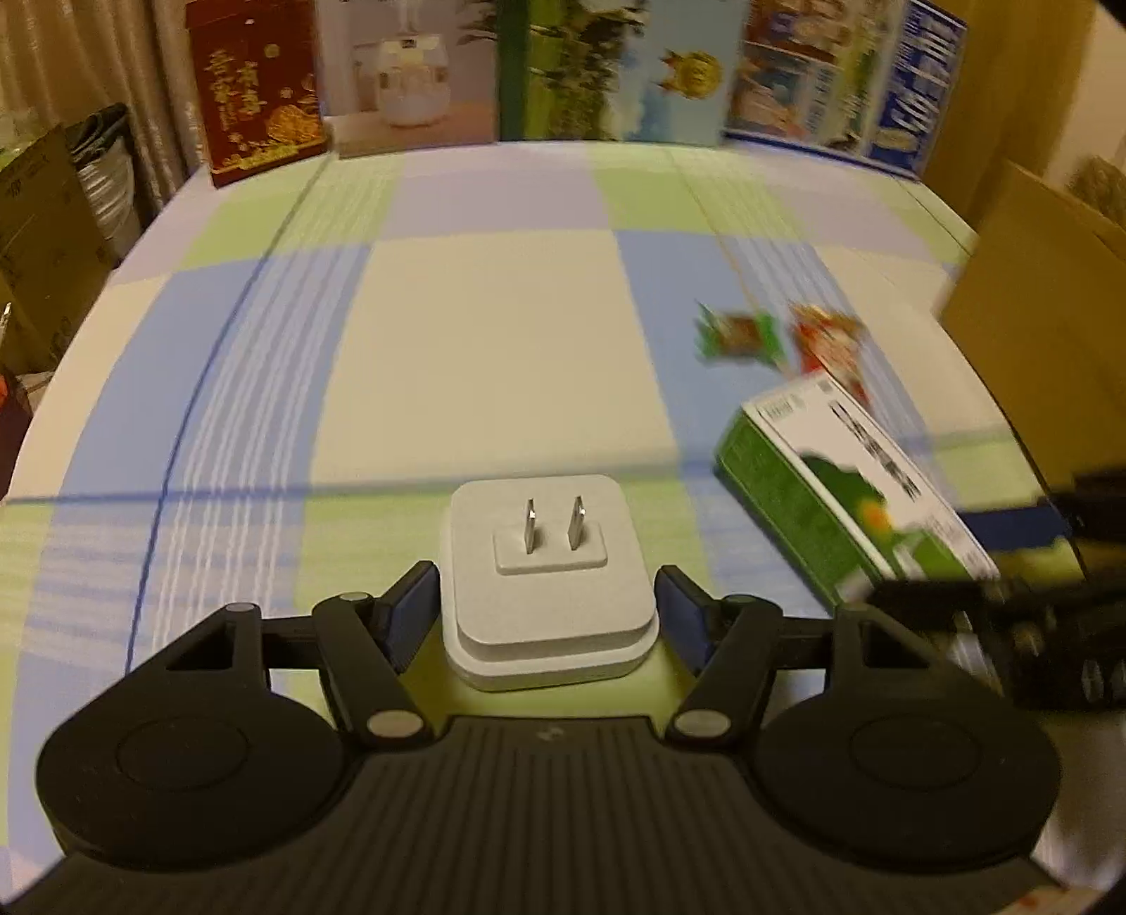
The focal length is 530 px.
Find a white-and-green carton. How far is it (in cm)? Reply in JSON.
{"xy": [846, 503], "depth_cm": 15.1}
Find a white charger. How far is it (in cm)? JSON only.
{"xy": [537, 608], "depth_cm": 13.1}
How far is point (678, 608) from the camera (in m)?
0.121
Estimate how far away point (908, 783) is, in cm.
4.1
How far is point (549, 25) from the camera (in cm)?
29.6
